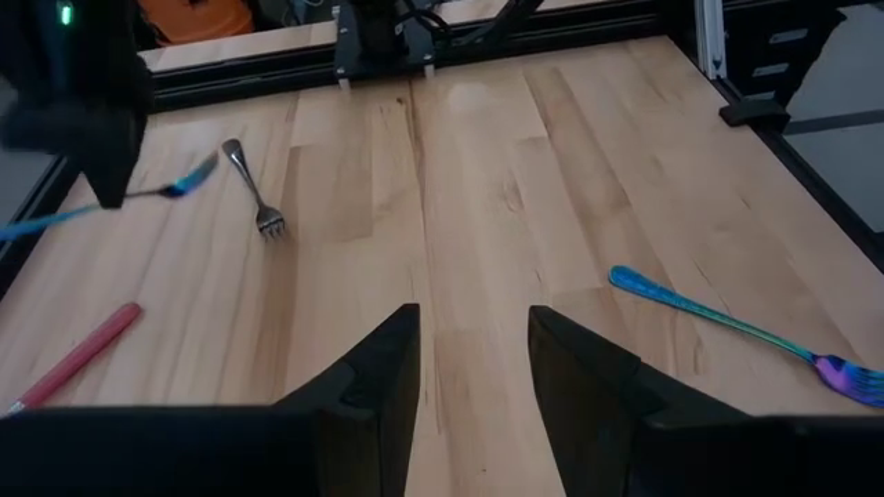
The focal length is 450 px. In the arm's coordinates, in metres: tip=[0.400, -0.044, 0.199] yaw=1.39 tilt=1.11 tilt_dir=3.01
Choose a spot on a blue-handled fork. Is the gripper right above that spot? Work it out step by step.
Blue-handled fork: at (858, 381)
Going straight down, the gripper lands: below the picture
Gap right in the picture ≈ 0.228 m
Gap up in the picture ≈ 0.071 m
Picture right, in the arm's axes = (cos(yaw), sin(yaw)) = (cos(1.39), sin(1.39)) = (0.180, 0.984)
Picture up, in the arm's axes = (-sin(yaw), cos(yaw)) = (-0.984, 0.180)
Move = gap right · picture right + gap up · picture up = 0.228 · (0.180, 0.984) + 0.071 · (-0.984, 0.180) = (-0.029, 0.237) m
Goal = tip + move = (0.400, -0.044) + (-0.029, 0.237) = (0.371, 0.193) m
Length of the move = √((-0.029)² + 0.237²) = 0.239 m
Lined up (within 0.02 m)? 0.239 ≥ 0.02, so no
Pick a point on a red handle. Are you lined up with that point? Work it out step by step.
Red handle: at (100, 338)
Going straight down, the gripper lands: below the picture
Gap right in the picture ≈ -0.310 m
Gap up in the picture ≈ 0.133 m
Picture right, in the arm's axes = (cos(yaw), sin(yaw)) = (cos(1.39), sin(1.39)) = (0.180, 0.984)
Picture up, in the arm's axes = (-sin(yaw), cos(yaw)) = (-0.984, 0.180)
Move = gap right · picture right + gap up · picture up = -0.310 · (0.180, 0.984) + 0.133 · (-0.984, 0.180) = (-0.187, -0.281) m
Goal = tip + move = (0.400, -0.044) + (-0.187, -0.281) = (0.213, -0.325) m
Length of the move = √((-0.187)² + (-0.281)²) = 0.338 m
Lined up (within 0.02 m)? 0.338 ≥ 0.02, so no
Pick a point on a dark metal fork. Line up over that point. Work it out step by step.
Dark metal fork: at (271, 222)
Going straight down, the gripper lands: below the picture
Gap right in the picture ≈ -0.194 m
Gap up in the picture ≈ 0.247 m
Picture right, in the arm's axes = (cos(yaw), sin(yaw)) = (cos(1.39), sin(1.39)) = (0.180, 0.984)
Picture up, in the arm's axes = (-sin(yaw), cos(yaw)) = (-0.984, 0.180)
Move = gap right · picture right + gap up · picture up = -0.194 · (0.180, 0.984) + 0.247 · (-0.984, 0.180) = (-0.278, -0.146) m
Goal = tip + move = (0.400, -0.044) + (-0.278, -0.146) = (0.122, -0.190) m
Length of the move = √((-0.278)² + (-0.146)²) = 0.314 m
Lined up before the move (within 0.02 m)? 0.314 ≥ 0.02, so no
